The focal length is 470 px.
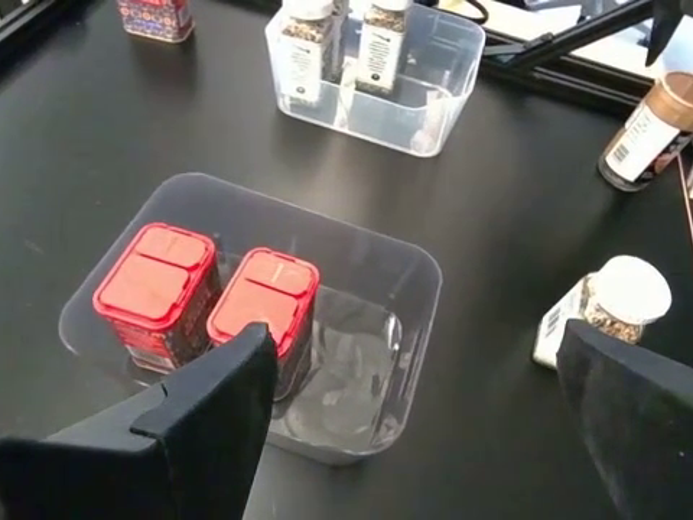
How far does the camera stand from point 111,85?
1.584 ft

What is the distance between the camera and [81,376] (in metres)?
0.325

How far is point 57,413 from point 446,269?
306mm

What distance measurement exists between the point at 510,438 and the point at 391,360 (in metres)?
0.103

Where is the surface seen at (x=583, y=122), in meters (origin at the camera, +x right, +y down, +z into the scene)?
(0.287, -0.166, 0.546)

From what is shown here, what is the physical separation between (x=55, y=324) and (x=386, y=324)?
240mm

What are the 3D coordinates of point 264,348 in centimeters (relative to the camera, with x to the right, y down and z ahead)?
(-1.6, 1.8, 9.4)

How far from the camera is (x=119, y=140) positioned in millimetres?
444

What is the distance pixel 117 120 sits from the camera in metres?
0.458

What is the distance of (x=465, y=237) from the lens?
429 millimetres

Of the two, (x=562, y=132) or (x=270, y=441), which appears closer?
(x=270, y=441)

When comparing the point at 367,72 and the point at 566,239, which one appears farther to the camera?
the point at 367,72

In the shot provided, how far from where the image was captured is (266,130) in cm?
47.3

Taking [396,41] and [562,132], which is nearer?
[396,41]

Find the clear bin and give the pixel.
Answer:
(391, 289)

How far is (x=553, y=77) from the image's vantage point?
55.9cm

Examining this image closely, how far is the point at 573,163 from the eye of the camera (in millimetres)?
503

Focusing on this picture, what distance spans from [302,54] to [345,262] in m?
0.220
